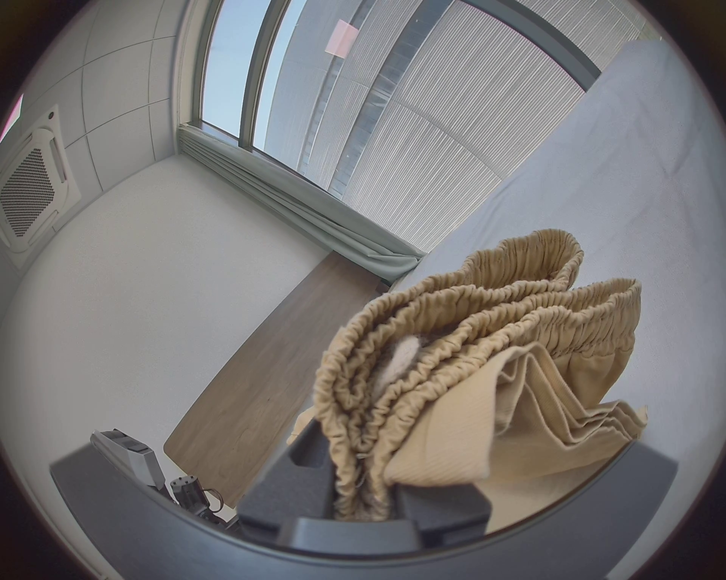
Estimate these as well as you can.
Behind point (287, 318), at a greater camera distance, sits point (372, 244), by 184 millimetres.
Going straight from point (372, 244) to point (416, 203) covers 349 millimetres.
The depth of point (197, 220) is 1045 millimetres.
